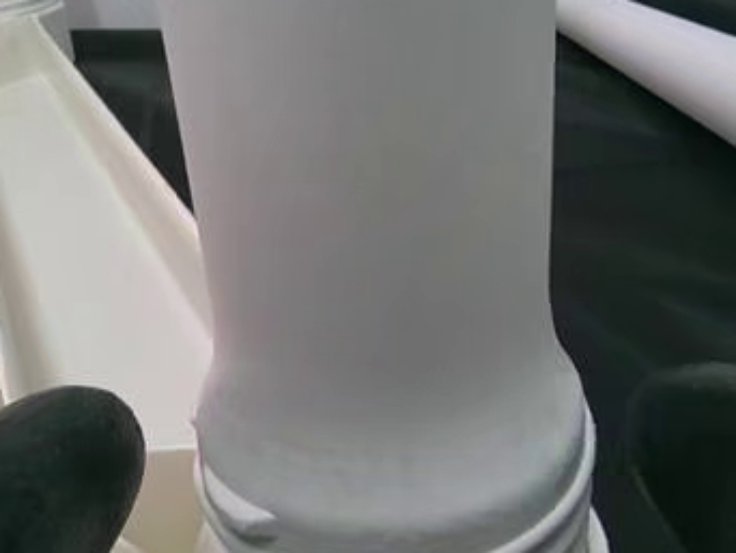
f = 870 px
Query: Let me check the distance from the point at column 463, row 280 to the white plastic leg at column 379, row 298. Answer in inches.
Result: Around 0.3 in
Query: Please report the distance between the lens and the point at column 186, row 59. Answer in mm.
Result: Around 72 mm
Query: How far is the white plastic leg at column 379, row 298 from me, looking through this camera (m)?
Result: Around 0.076 m
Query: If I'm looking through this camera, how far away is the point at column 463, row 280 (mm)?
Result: Around 77 mm
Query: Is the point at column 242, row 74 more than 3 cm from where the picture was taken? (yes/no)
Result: Yes
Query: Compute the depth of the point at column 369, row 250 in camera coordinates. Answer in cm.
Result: Around 7.4 cm
